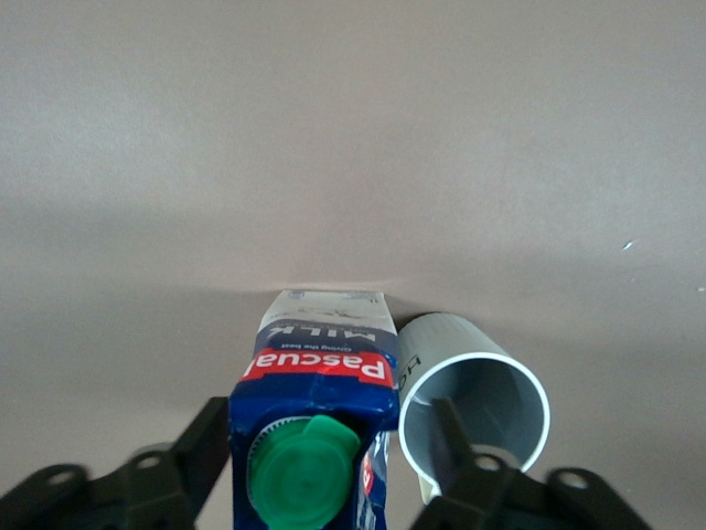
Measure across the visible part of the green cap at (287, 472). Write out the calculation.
Physical span ≈ 3.2 cm
Edge pixels: (249, 472), (352, 472)
Span in the image = 352 - 249 = 103 px
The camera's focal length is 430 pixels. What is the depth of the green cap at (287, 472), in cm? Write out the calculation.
Distance from the camera = focal length * physical span / span in the image = 430 * 3.2 / 103 = 13.4 cm
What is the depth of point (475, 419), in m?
0.294
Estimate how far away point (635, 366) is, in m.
0.325
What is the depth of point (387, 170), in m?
0.300
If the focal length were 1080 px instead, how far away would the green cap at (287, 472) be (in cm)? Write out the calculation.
Distance from the camera = focal length * physical span / span in the image = 1080 * 3.2 / 103 = 33.6 cm
